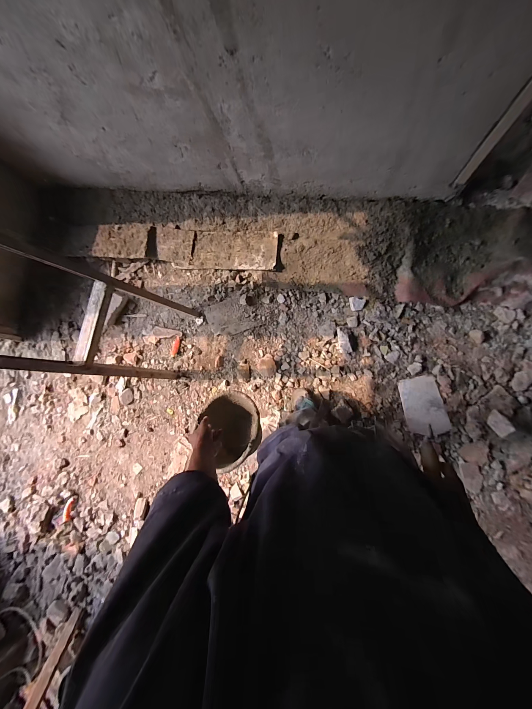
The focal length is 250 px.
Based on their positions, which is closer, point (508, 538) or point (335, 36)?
point (335, 36)

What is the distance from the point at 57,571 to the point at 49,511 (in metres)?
0.278

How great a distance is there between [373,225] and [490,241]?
611mm

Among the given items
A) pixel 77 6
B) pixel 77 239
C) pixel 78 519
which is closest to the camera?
pixel 77 6

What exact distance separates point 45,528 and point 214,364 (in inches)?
44.41

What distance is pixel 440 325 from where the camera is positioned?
133.4 cm

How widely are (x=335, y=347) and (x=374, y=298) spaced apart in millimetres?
326

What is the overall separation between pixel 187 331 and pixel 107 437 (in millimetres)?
714

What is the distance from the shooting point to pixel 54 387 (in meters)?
1.400

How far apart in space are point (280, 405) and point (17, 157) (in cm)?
176.2

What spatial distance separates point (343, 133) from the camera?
98.8cm

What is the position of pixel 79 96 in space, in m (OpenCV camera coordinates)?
(-0.699, -0.971, 0.943)

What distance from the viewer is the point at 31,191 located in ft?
4.347

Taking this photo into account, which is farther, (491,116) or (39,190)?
(39,190)

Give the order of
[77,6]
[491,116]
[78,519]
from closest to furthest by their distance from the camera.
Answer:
[77,6] < [491,116] < [78,519]

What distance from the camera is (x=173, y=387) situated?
139.0cm

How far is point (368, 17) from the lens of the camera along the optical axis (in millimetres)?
684

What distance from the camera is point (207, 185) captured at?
1.344m

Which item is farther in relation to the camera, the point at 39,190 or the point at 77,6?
the point at 39,190

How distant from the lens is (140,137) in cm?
111.0

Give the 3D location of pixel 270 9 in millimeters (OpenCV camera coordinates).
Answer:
(11, -933, 679)

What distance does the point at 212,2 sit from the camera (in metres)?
0.668

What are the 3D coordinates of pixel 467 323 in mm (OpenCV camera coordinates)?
(1066, -162, 1329)
